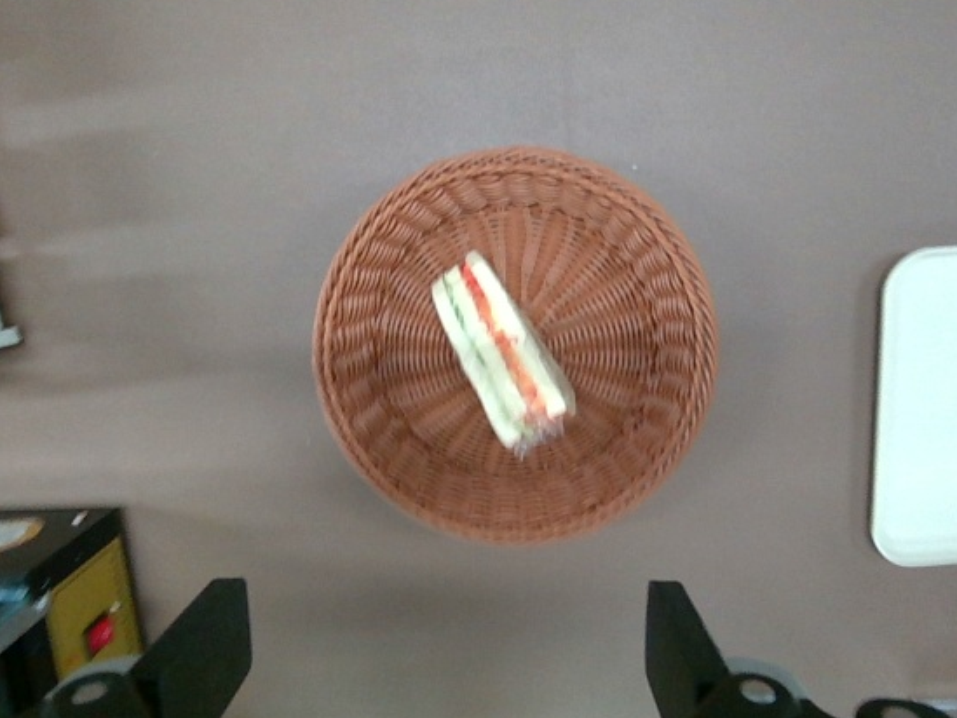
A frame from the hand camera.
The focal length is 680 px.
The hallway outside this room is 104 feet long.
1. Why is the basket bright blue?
It's not blue; it's reddish brown.
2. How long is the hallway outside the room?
104 feet
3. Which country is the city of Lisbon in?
Portugal
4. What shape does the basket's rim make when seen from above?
The rim makes a circle.
5. Right or left: which way to slide the gripper toward the basket at pixel [656, 277]?
Right
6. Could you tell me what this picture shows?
A sandwich in clear wrapping lies in a woven basket on a grey surface, with a white tray-like object at the right edge and two dark gripper fingers at the bottom.
